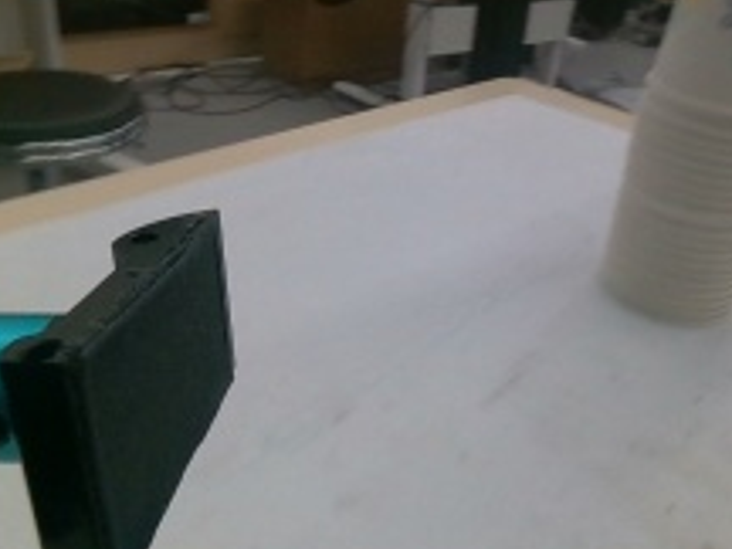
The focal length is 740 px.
Prompt: Camera distance of the point at x=540, y=221?
Response: 0.440 meters

Prompt: Along the viewing direction, how far away is the point at x=18, y=276?
Response: 0.353 meters

Prompt: From the point at x=137, y=479, how far is the point at x=215, y=79?
Response: 2.711 meters

Prompt: The point at x=215, y=79 and the point at x=245, y=367: which is further from the camera?
Response: the point at x=215, y=79

Prompt: Distance from camera to the point at x=323, y=367: does it exceed 0.2 meters?
Response: yes

